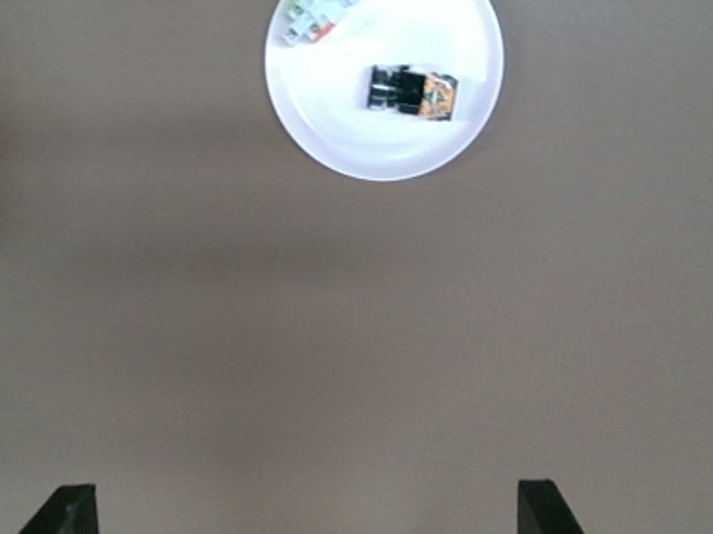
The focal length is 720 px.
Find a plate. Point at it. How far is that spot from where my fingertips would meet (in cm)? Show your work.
Where the fingertips would meet: pixel (307, 496), depth: about 16.4 cm
Plate: pixel (426, 17), depth: about 55.3 cm
Ahead = object depth - fingertip depth = 55.3 - 16.4 = 38.9 cm
Right of the fingertips: about 6.7 cm
Down from the fingertips: about -23.0 cm
Straight-line distance = sqrt(ahead^2 + right^2 + down^2) = sqrt(38.9^2 + 6.7^2 + (-23.0)^2) = 45.7 cm
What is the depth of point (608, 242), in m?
0.597
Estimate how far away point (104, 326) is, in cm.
64.7
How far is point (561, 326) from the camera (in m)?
0.621
